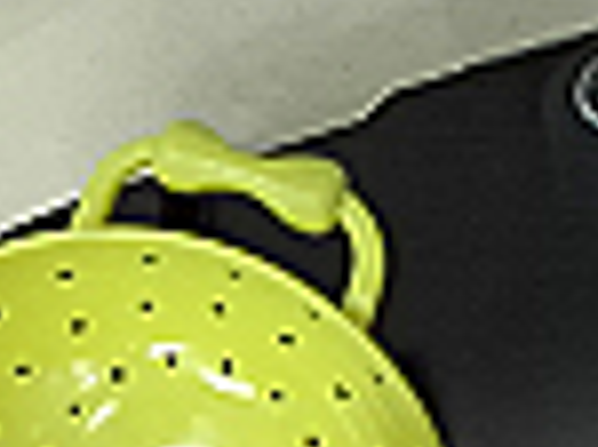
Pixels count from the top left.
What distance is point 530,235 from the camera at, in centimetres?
That's 43.2 centimetres.
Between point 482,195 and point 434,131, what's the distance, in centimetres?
Somewhere around 6.1 centimetres.
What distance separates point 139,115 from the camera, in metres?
0.918 metres from the camera.
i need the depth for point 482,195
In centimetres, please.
I'd estimate 45.5 centimetres.
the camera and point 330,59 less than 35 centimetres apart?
Nope
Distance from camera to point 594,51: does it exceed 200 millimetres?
Yep
